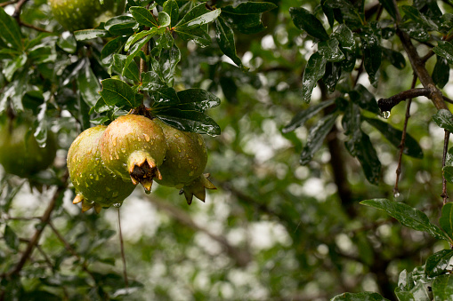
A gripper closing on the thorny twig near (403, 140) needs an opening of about 0.3 cm.
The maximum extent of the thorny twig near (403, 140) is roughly 10.2 cm.
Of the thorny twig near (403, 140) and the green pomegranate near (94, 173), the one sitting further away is the thorny twig.
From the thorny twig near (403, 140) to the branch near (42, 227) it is 44.3 cm.
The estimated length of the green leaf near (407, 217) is 6.8 cm.
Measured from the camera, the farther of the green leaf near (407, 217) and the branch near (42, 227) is the branch.
